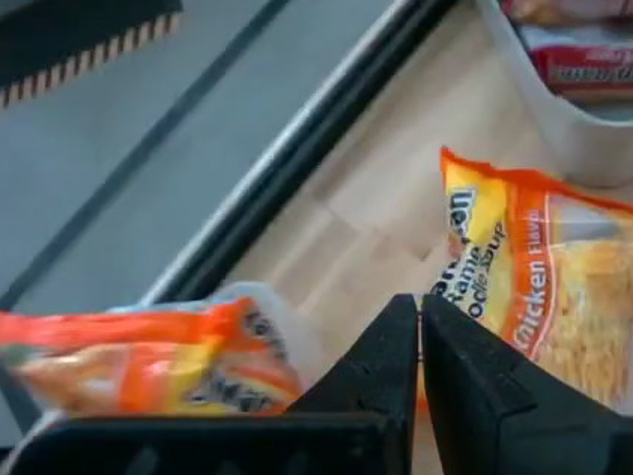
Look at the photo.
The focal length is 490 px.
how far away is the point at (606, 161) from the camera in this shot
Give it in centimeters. About 21.4 cm from the camera.
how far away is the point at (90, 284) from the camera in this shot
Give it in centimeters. About 153.7 cm from the camera.
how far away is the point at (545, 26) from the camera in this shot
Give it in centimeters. About 23.4 cm from the camera.
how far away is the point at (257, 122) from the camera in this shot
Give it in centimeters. About 150.8 cm from the camera.
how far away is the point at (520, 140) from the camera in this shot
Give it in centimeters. About 27.5 cm from the camera.
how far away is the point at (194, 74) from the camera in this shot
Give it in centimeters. About 167.9 cm from the camera.
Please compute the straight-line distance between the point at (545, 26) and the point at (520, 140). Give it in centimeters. Just about 6.5 cm.
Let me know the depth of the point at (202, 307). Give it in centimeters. It's roughly 20.3 cm from the lens.
